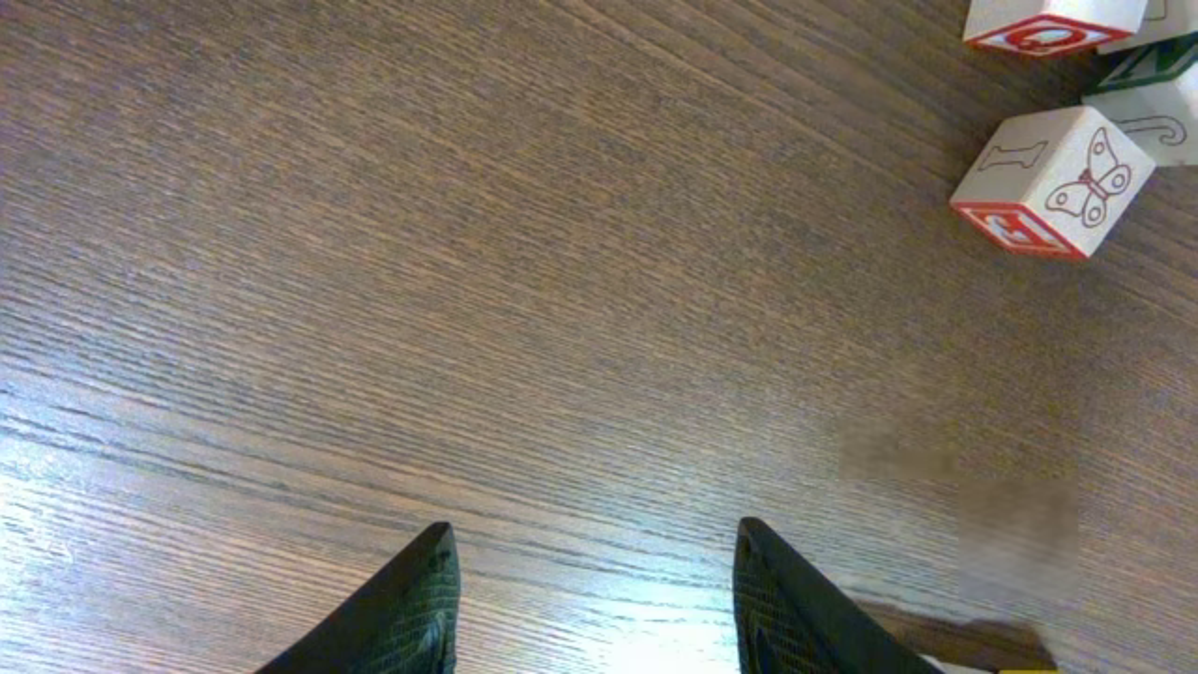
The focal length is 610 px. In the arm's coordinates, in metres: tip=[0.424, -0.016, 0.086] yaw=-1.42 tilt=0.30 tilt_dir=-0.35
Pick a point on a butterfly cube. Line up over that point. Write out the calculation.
Butterfly cube: at (1058, 175)
Going straight down, the gripper lands at: (553, 388)
Gap right in the picture ≈ 0.135 m
Gap up in the picture ≈ 0.064 m
Picture right, in the arm's axes = (cos(yaw), sin(yaw)) = (cos(-1.42), sin(-1.42)) = (0.150, -0.989)
Picture up, in the arm's axes = (-sin(yaw), cos(yaw)) = (0.989, 0.150)
Move = gap right · picture right + gap up · picture up = 0.135 · (0.150, -0.989) + 0.064 · (0.989, 0.150) = (0.084, -0.124) m
Goal = tip + move = (0.424, -0.016) + (0.084, -0.124) = (0.508, -0.140) m
Distance to move = √(0.084² + (-0.124)²) = 0.150 m
Lined up before moving (within 0.02 m)? 0.150 ≥ 0.02, so no
